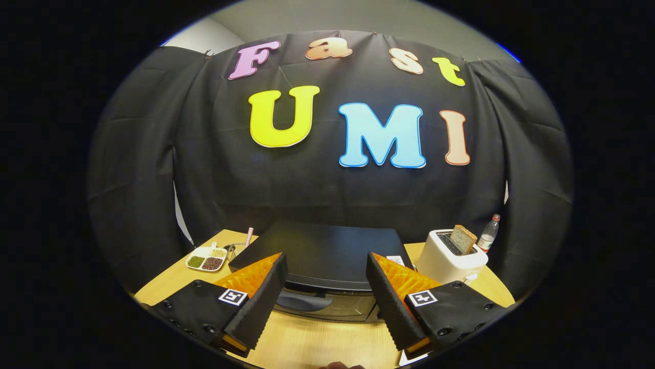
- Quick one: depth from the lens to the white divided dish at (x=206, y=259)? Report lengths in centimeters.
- Close to 37.4cm.
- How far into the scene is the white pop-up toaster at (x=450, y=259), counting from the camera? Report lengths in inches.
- It's about 10.0in away.
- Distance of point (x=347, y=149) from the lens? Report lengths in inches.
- It's 23.6in away.
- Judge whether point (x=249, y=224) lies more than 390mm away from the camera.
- Yes
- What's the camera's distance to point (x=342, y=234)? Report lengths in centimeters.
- That's 36.0cm.
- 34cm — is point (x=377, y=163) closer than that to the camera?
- No
